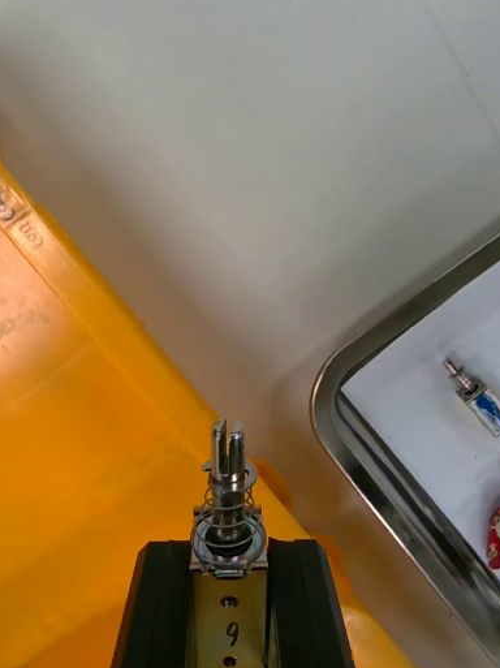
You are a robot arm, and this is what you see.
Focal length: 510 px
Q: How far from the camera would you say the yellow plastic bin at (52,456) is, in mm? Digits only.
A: 283
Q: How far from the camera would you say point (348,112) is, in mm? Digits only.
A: 250
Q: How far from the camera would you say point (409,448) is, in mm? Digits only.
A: 298
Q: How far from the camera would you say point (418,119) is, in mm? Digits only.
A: 254
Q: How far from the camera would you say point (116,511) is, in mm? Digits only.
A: 295
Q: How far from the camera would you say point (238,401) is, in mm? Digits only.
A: 285
